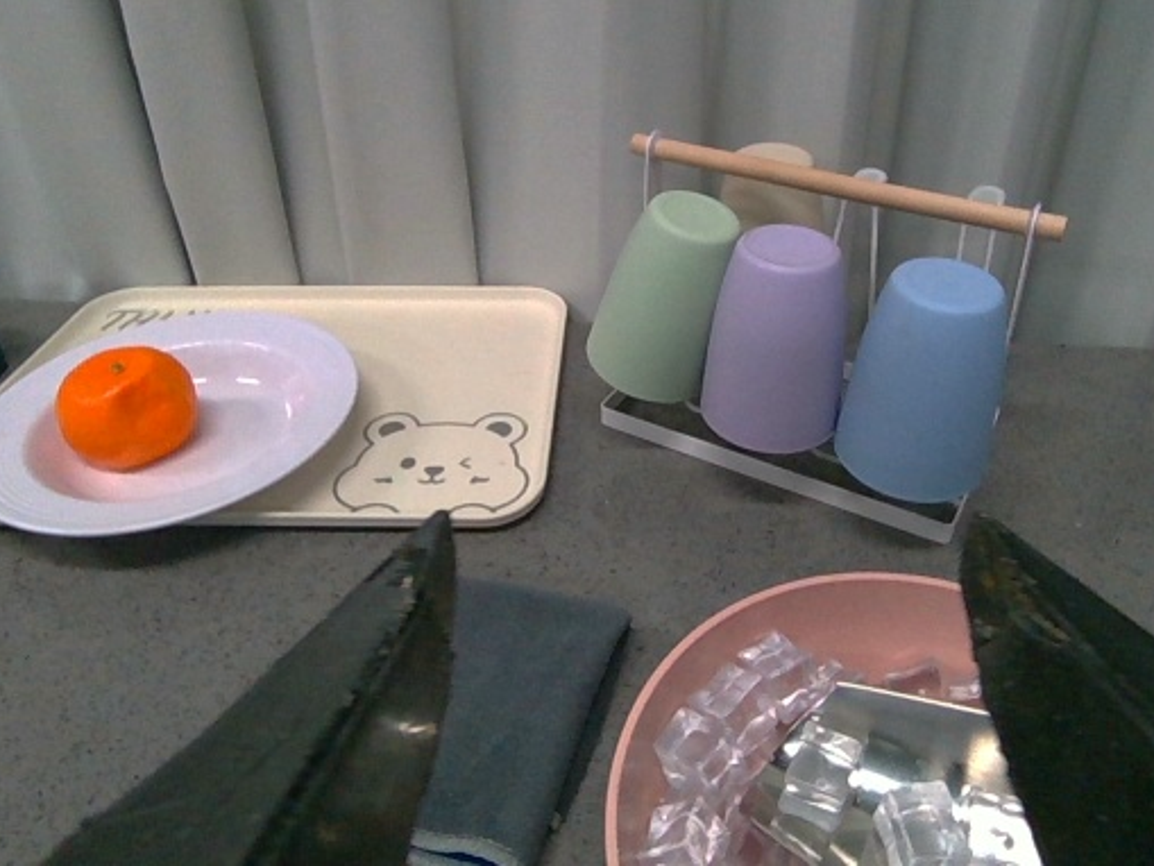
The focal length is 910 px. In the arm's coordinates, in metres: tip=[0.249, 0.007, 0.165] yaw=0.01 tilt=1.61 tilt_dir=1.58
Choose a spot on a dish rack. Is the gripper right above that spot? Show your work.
Dish rack: pixel (815, 474)
Where the gripper would land: below the picture
Error right in the picture: about 0.099 m
Error up in the picture: about 0.352 m
Picture right, in the arm's axes = (cos(yaw), sin(yaw)) = (cos(0.01), sin(0.01)) = (1.000, 0.010)
Picture up, in the arm's axes = (-sin(yaw), cos(yaw)) = (-0.010, 1.000)
Move = error right * picture right + error up * picture up = 0.099 * (1.000, 0.010) + 0.352 * (-0.010, 1.000) = (0.095, 0.353) m
Goal = tip + move = (0.249, 0.007) + (0.095, 0.353) = (0.344, 0.360) m
Length of the move = sqrt(0.095^2 + 0.353^2) = 0.366 m
Lined up (within 0.02 m)? 0.366 >= 0.02, so no
